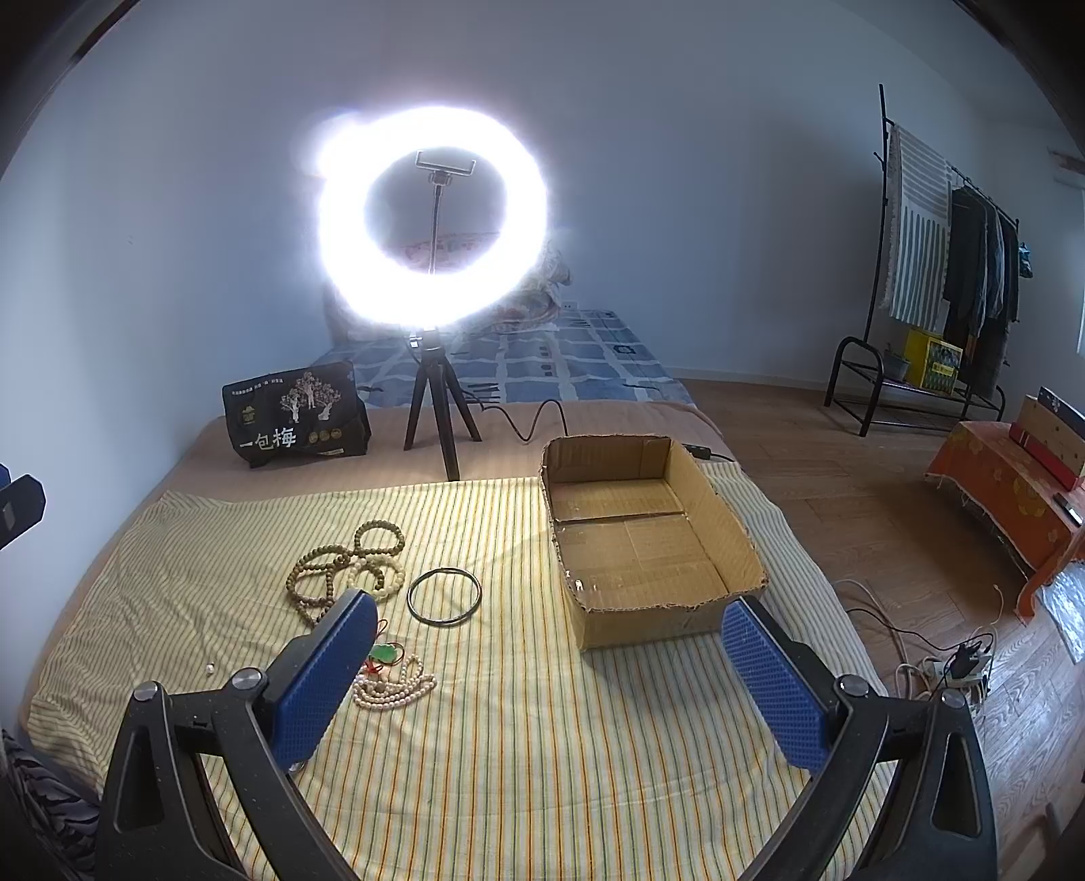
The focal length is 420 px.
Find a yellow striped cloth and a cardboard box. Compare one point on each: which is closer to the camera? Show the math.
Yellow striped cloth: at (551, 760), depth ≈ 24.5 cm
Cardboard box: at (653, 555), depth ≈ 42.0 cm
Comparison: 24.5 < 42.0
Answer: yellow striped cloth
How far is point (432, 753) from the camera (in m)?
0.243
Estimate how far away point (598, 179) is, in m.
1.427
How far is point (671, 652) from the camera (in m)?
0.322
